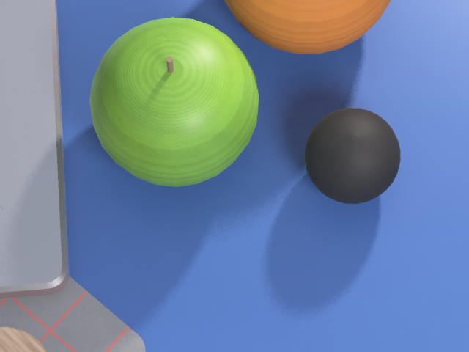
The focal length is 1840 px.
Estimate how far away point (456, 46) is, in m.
0.80
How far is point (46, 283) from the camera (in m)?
0.76
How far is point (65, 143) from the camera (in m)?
0.79
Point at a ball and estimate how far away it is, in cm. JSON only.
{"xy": [352, 155], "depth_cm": 74.5}
